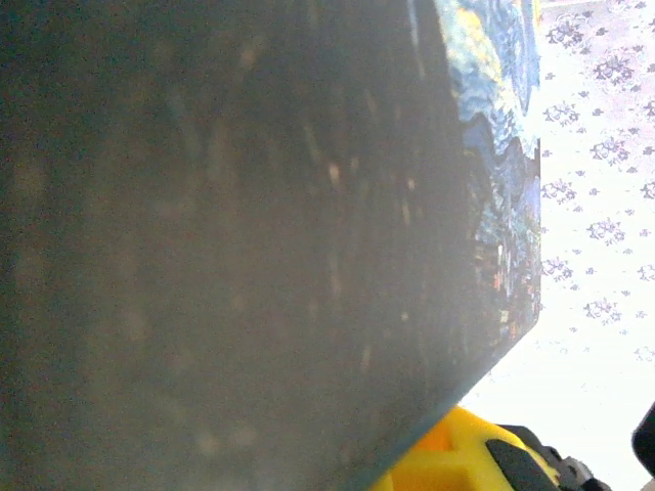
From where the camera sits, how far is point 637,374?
1.849 feet

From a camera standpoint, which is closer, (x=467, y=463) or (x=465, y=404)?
(x=467, y=463)

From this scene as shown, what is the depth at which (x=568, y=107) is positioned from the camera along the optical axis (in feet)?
1.949

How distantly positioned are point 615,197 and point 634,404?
0.970 feet

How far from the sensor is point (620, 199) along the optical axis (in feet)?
1.881

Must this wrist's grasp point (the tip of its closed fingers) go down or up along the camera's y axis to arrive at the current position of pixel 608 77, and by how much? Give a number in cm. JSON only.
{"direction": "up", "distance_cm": 28.1}

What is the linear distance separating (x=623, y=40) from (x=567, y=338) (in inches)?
17.28

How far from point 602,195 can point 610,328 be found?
7.61 inches

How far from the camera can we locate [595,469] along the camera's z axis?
0.577 metres

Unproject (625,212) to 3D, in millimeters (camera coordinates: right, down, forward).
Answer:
(422, -49, 571)

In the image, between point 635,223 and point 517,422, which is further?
point 517,422

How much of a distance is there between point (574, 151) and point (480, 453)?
654 mm

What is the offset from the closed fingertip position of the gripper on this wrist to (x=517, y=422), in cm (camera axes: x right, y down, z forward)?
(28.2, 23.7, 51.8)

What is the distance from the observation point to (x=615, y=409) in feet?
1.871

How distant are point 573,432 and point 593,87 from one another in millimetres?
509

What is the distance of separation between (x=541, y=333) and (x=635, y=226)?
20.1 centimetres

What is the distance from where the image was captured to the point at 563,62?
596mm

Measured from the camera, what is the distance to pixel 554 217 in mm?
599

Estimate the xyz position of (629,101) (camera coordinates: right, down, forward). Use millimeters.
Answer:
(427, -207, 570)

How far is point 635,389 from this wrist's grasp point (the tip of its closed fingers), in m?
0.658

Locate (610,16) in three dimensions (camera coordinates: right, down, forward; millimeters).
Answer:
(403, -332, 576)

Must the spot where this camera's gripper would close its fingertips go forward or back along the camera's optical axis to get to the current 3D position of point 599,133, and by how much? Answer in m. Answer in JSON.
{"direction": "forward", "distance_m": 0.489}

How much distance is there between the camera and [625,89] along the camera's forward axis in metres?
0.571

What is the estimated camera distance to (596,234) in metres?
0.583
